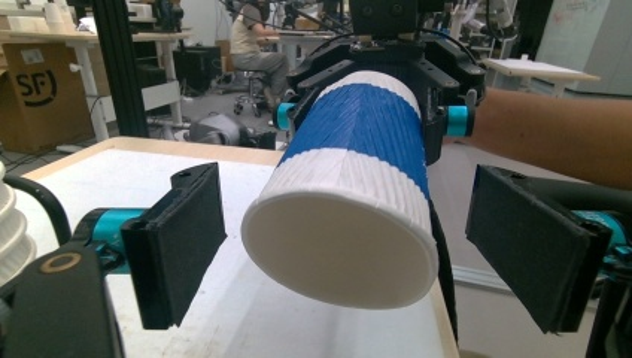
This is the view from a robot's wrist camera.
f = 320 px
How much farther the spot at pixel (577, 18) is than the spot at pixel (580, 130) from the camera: 412 cm.
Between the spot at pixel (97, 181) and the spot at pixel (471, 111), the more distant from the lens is the spot at pixel (97, 181).
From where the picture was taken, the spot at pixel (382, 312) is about 26 cm away.
